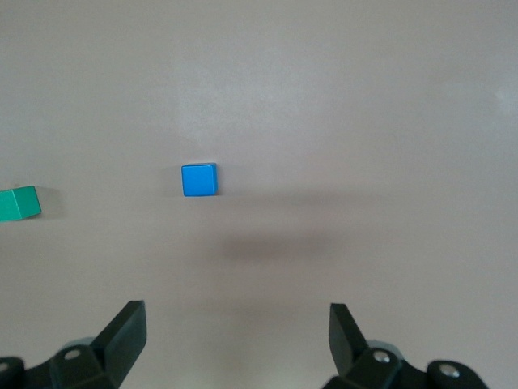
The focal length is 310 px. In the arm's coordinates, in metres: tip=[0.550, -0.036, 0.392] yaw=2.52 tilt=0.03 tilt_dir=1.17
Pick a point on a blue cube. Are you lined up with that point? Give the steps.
Blue cube: pixel (200, 176)
Spot straight below the gripper: (251, 197)
Error right in the picture ≈ -0.080 m
Error up in the picture ≈ 0.043 m
Picture right, in the arm's axes = (cos(yaw), sin(yaw)) = (cos(2.52), sin(2.52)) = (-0.813, 0.582)
Picture up, in the arm's axes = (-sin(yaw), cos(yaw)) = (-0.582, -0.813)
Move = error right × picture right + error up × picture up = -0.080 × (-0.813, 0.582) + 0.043 × (-0.582, -0.813) = (0.040, -0.082) m
New position = tip + move = (0.550, -0.036) + (0.040, -0.082) = (0.590, -0.118) m
Length of the move = √(0.040² + (-0.082)²) = 0.091 m
Lined up (within 0.02 m)? 0.091 ≥ 0.02, so no
